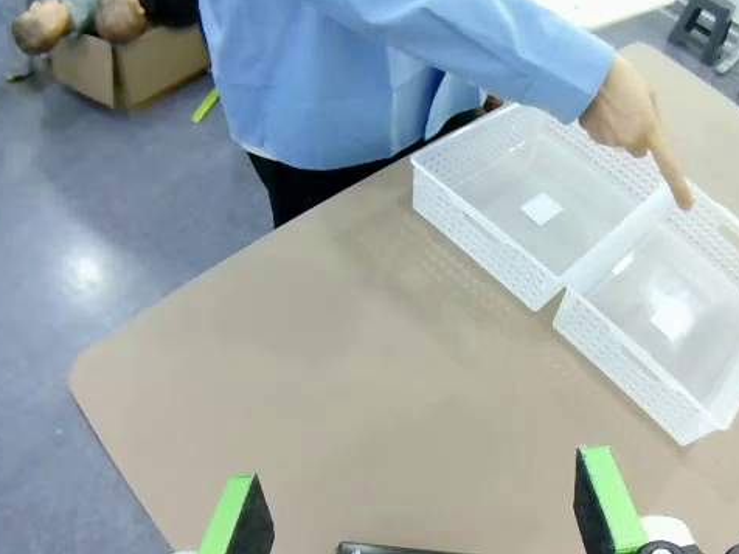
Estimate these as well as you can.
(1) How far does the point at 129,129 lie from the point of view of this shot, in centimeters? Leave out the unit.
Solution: 209.0
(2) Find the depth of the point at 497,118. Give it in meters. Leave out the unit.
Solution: 0.679
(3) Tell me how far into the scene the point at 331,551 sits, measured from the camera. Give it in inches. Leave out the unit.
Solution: 16.8
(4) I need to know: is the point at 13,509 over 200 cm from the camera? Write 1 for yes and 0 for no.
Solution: 0
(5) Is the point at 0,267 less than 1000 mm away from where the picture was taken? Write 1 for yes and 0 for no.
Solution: 0
